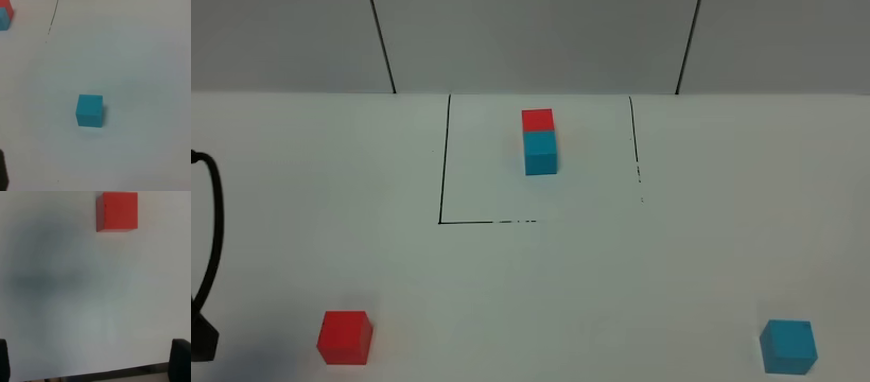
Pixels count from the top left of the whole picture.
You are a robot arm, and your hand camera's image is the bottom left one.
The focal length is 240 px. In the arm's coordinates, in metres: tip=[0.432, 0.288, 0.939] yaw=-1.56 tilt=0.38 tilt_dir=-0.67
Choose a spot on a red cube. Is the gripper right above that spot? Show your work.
Red cube: at (117, 212)
Where the gripper would land: (49, 294)
Offset right in the picture ≈ 0.077 m
Offset up in the picture ≈ 0.100 m
Picture right, in the arm's axes = (cos(yaw), sin(yaw)) = (cos(-1.56), sin(-1.56)) = (0.011, -1.000)
Picture up, in the arm's axes = (-sin(yaw), cos(yaw)) = (1.000, 0.011)
Move = offset right * picture right + offset up * picture up = 0.077 * (0.011, -1.000) + 0.100 * (1.000, 0.011) = (0.101, -0.076) m
Target = tip + move = (0.432, 0.288) + (0.101, -0.076) = (0.533, 0.212) m
Length of the move = sqrt(0.101^2 + (-0.076)^2) = 0.126 m
Lined up (within 0.02 m)? 0.126 >= 0.02, so no
